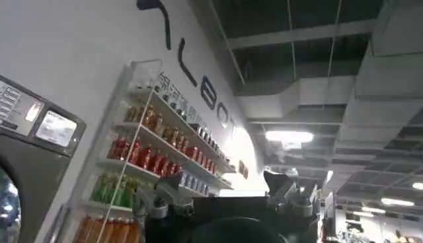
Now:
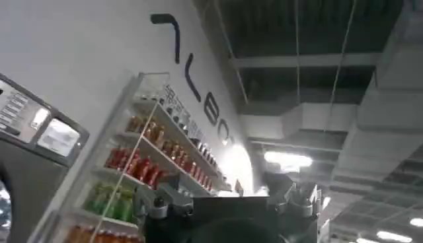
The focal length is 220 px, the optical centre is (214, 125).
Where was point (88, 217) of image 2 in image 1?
[97, 207]
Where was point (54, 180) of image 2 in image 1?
[57, 170]
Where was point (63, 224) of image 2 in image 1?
[74, 216]
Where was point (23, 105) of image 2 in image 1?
[16, 99]
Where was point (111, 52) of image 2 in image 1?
[100, 43]
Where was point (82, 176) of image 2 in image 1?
[87, 169]
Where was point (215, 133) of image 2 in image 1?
[215, 117]
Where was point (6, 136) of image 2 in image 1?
[3, 130]
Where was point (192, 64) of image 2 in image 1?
[184, 49]
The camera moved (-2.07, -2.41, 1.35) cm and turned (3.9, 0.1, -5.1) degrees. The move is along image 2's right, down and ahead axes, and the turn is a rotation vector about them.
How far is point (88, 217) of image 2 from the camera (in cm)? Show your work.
In image 1: (97, 207)
Lens distortion: small
Corrected for the turn = (97, 207) rotated by (-3.9, -0.1, 5.1) degrees = (86, 213)
Parallax in y = 213 − 217 = -4 px, too small to triangulate
Depth ≈ 152.5 cm
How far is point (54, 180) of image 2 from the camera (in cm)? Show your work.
In image 1: (57, 170)
Lens distortion: small
Corrected for the turn = (57, 170) rotated by (-3.9, -0.1, 5.1) degrees = (50, 171)
Parallax in y = 171 − 180 = -9 px, too small to triangulate
Depth ≈ 66.2 cm
